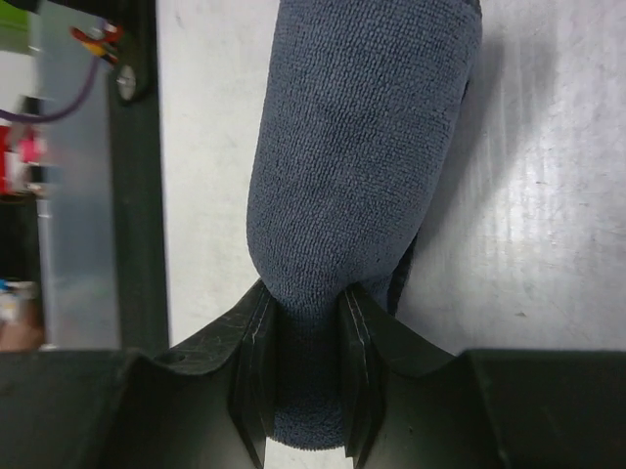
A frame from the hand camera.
[request] Can you tell me the distance from the gripper's fingers to the navy towel at (361, 156) (millimeters)? Answer in JSON.
[reply] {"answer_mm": 60}
